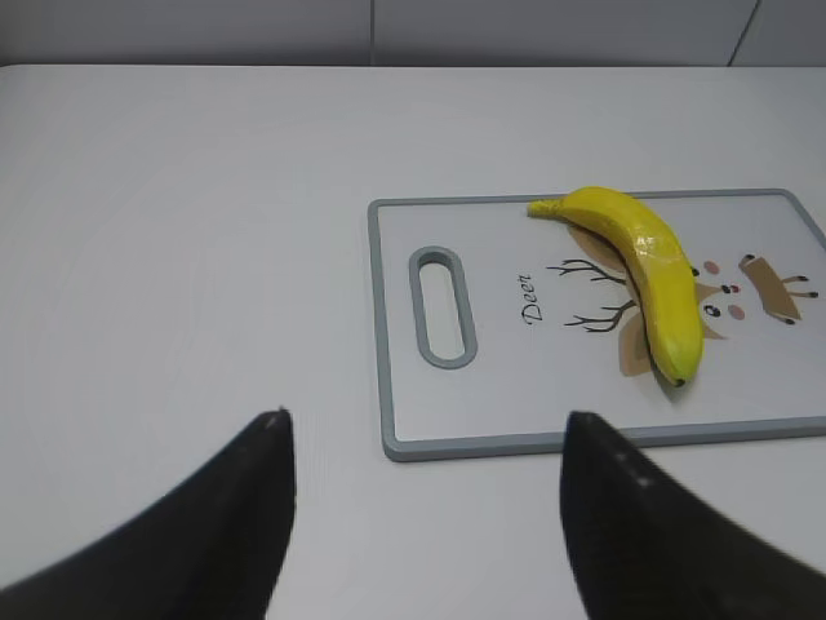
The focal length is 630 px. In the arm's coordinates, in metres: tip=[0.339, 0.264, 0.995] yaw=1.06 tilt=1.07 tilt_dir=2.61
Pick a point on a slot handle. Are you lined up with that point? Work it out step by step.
Slot handle: pixel (442, 306)
Where the gripper would land if lowered straight down: below the picture
Error right in the picture: about 0.027 m
Error up in the picture: about 0.235 m
Picture right, in the arm's axes = (cos(yaw), sin(yaw)) = (cos(1.06), sin(1.06)) = (0.489, 0.872)
Picture up, in the arm's axes = (-sin(yaw), cos(yaw)) = (-0.872, 0.489)
Move = error right * picture right + error up * picture up = 0.027 * (0.489, 0.872) + 0.235 * (-0.872, 0.489) = (-0.192, 0.138) m
Goal = tip + move = (0.339, 0.264) + (-0.192, 0.138) = (0.147, 0.402) m
Distance to move = sqrt((-0.192)^2 + 0.138^2) = 0.236 m
Lined up (within 0.02 m)? 0.236 >= 0.02, so no
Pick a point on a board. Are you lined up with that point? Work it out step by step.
Board: pixel (542, 413)
Where the gripper would land if lowered straight down: below the picture
Error right in the picture: about 0.089 m
Error up in the picture: about 0.147 m
Picture right, in the arm's axes = (cos(yaw), sin(yaw)) = (cos(1.06), sin(1.06)) = (0.489, 0.872)
Picture up, in the arm's axes = (-sin(yaw), cos(yaw)) = (-0.872, 0.489)
Move = error right * picture right + error up * picture up = 0.089 * (0.489, 0.872) + 0.147 * (-0.872, 0.489) = (-0.085, 0.149) m
Goal = tip + move = (0.339, 0.264) + (-0.085, 0.149) = (0.254, 0.413) m
Distance to move = sqrt((-0.085)^2 + 0.149^2) = 0.172 m
Lined up (within 0.02 m)? 0.172 >= 0.02, so no
